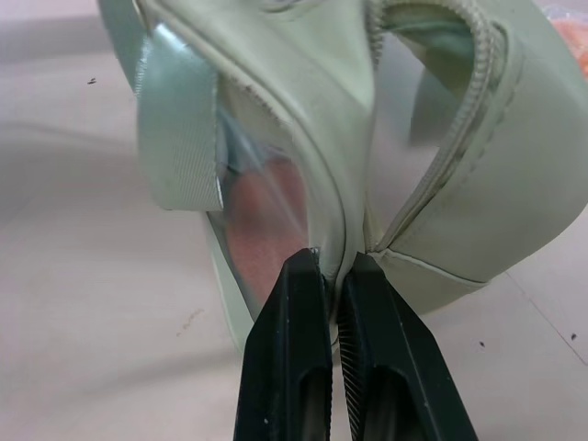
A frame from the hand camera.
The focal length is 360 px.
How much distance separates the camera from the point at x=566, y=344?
Around 19 centimeters.

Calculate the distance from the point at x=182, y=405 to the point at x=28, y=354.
I'd say 8 centimeters.

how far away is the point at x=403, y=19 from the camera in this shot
It's roughly 8 centimeters from the lens.

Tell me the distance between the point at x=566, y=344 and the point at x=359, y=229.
Looks like 18 centimeters.

